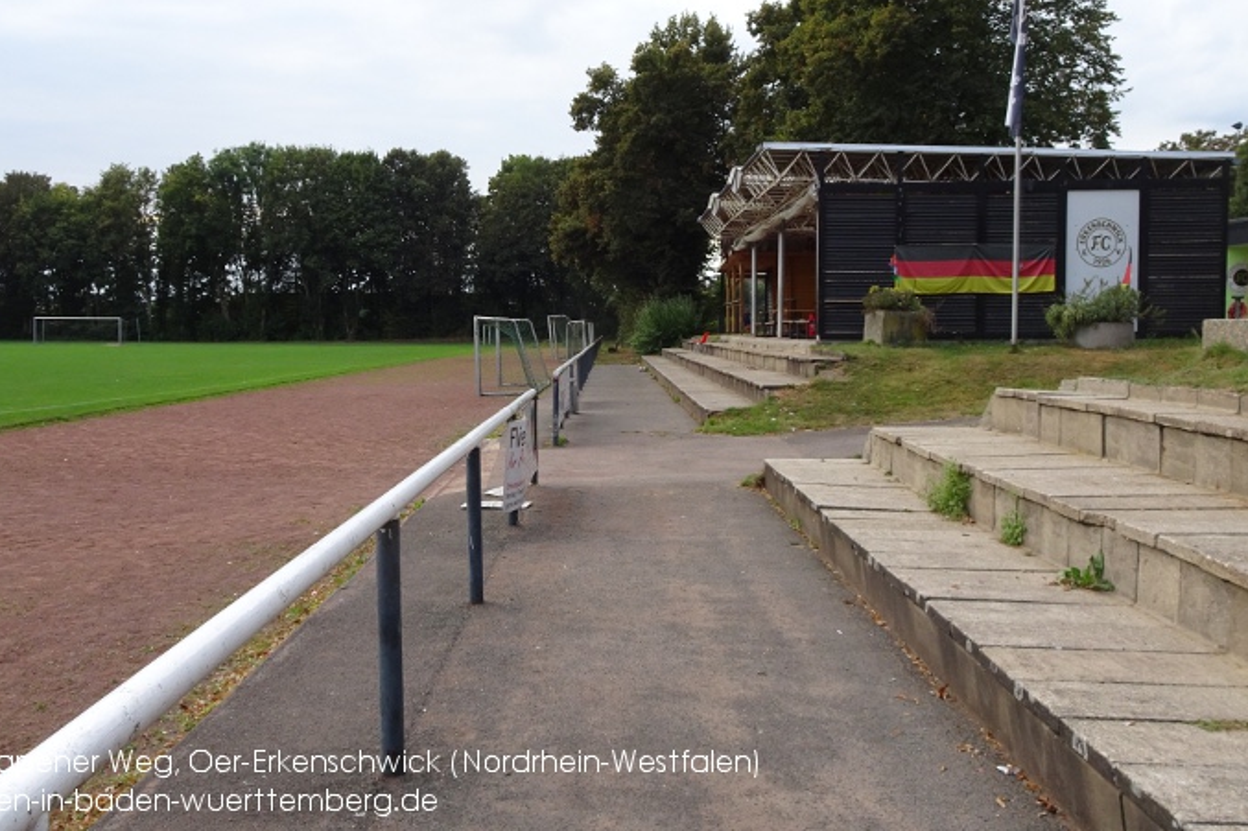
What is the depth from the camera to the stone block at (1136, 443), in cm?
576.6
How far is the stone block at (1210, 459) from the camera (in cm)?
499.6
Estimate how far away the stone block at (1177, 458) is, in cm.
527.7
